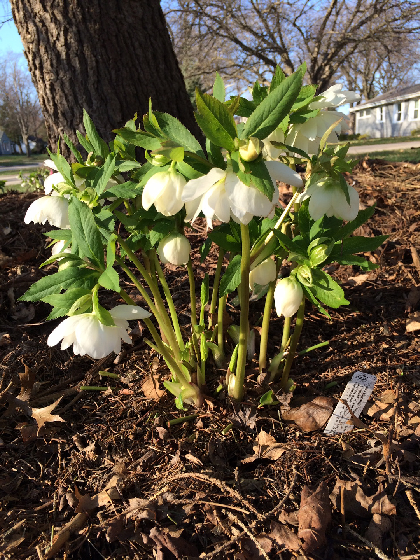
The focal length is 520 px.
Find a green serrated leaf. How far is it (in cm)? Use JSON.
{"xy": [60, 282], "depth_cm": 38.1}
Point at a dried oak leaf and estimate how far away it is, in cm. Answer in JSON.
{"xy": [314, 516], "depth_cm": 39.3}
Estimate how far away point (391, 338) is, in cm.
58.4
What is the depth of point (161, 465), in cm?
45.4
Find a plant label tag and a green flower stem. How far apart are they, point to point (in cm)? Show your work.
Plant label tag: at (354, 401), depth ~ 48.7 cm
Green flower stem: at (244, 312), depth ~ 43.3 cm
Gap in the image plane ~ 13.8 cm
Depth gap = 48.7 - 43.3 = 5.4 cm
Total distance = sqrt(gap in the image plane**2 + depth gap**2) = sqrt(13.8**2 + 5.4**2) = 14.8 cm
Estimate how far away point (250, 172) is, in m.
0.325
